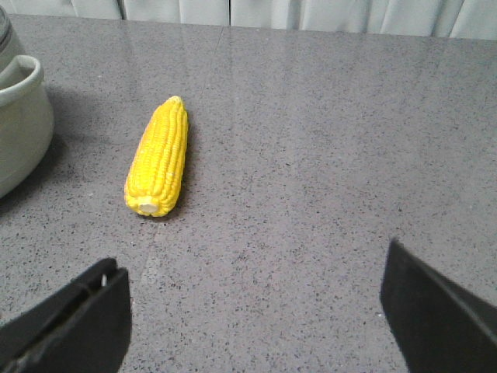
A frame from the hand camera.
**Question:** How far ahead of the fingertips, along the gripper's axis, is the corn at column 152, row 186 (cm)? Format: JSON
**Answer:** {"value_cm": 22.4}

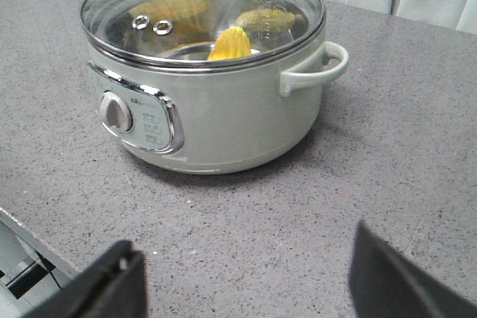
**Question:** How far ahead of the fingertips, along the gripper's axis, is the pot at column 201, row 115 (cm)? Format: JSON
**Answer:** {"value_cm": 23.9}

